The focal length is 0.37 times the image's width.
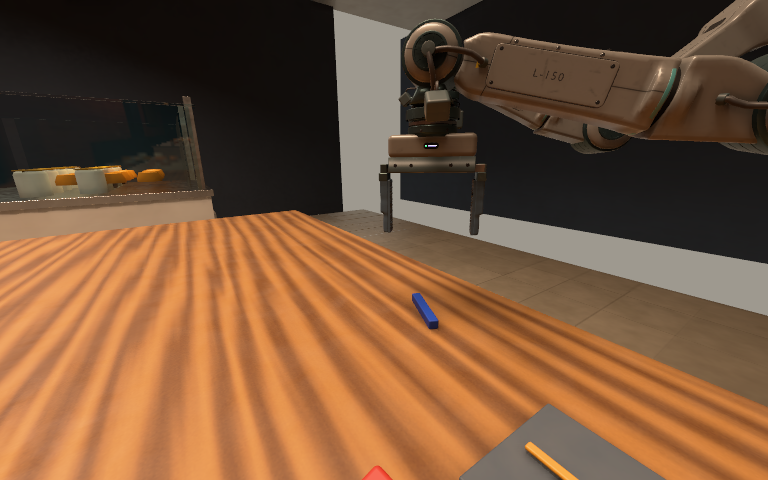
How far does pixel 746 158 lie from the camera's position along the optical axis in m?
3.165

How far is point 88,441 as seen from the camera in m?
0.257

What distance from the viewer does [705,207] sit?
3.470 meters

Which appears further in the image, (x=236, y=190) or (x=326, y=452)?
(x=236, y=190)

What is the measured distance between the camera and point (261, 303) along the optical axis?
498mm

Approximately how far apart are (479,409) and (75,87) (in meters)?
5.916

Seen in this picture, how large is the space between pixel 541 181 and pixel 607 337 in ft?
11.947

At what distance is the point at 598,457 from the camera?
0.228 m

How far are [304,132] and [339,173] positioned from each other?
40.90 inches

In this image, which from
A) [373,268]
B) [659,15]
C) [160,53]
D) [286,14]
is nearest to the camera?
[373,268]

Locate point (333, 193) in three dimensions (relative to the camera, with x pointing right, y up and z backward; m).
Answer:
(-1.052, 0.969, -6.290)

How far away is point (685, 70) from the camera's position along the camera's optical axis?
0.289 metres

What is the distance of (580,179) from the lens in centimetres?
450.1

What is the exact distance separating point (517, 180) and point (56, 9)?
6.832 meters

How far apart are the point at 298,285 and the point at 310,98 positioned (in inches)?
231.07

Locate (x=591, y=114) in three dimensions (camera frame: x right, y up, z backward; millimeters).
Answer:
(222, 134, -323)

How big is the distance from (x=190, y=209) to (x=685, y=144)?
17.135ft

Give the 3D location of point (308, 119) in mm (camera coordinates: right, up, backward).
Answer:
(-1422, 2269, -5686)

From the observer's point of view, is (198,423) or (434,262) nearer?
(198,423)

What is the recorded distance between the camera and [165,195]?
86.47 inches

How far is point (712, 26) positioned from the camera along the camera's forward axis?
0.589 meters

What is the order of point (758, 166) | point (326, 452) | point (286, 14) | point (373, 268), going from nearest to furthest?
1. point (326, 452)
2. point (373, 268)
3. point (758, 166)
4. point (286, 14)

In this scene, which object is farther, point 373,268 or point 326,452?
point 373,268
